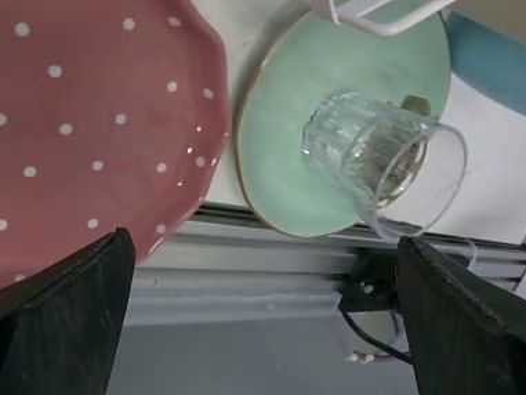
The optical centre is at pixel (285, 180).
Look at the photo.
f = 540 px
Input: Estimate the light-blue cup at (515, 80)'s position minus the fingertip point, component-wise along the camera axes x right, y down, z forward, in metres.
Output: (0.169, -0.088, 0.231)
